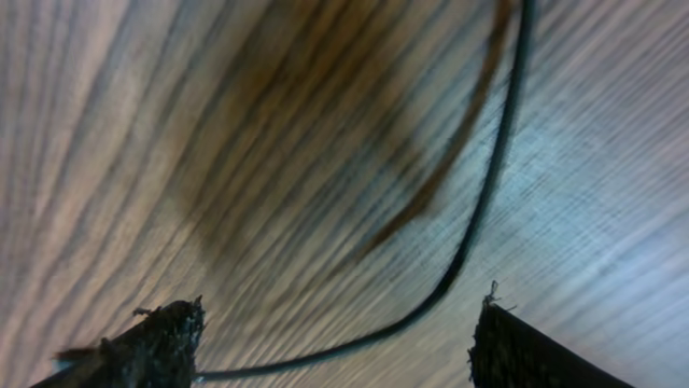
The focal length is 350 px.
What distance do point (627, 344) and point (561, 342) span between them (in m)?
0.028

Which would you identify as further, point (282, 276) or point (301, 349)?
point (301, 349)

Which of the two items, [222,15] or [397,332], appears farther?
[397,332]

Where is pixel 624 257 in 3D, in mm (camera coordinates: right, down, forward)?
(101, 23, 123)

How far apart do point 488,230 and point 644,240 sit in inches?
2.18

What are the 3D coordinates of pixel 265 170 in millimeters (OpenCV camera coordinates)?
(-23, -7, 105)

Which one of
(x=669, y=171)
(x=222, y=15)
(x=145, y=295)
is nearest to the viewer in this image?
(x=222, y=15)

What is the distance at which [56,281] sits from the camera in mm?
128

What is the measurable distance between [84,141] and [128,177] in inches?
0.59

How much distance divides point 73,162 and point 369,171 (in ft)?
0.291

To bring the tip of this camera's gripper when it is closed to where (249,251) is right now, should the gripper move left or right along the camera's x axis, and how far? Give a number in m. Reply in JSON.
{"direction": "left", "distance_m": 0.032}

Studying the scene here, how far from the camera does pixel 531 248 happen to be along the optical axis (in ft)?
0.394

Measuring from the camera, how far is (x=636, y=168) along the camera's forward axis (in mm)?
105

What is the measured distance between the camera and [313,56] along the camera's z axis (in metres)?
0.089

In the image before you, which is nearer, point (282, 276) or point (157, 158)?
point (157, 158)

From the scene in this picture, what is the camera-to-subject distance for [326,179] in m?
0.107

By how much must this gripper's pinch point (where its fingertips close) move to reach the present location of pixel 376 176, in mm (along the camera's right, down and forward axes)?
(11, -40, 11)

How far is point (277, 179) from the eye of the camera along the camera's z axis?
0.350 feet

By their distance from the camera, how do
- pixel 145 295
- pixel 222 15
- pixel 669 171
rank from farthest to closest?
pixel 145 295 → pixel 669 171 → pixel 222 15

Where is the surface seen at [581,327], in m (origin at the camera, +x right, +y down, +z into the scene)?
(0.098, 0.055, 0.141)

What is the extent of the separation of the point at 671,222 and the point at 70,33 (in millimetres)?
186

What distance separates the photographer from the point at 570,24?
8.5cm

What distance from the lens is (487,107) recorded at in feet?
0.313

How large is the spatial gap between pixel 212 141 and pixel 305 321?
0.080 meters

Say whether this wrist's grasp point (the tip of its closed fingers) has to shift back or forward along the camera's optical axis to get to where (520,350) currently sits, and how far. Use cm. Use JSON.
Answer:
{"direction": "back", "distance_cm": 2.2}

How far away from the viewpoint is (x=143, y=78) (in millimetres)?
91

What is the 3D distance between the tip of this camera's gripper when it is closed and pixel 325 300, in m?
0.039
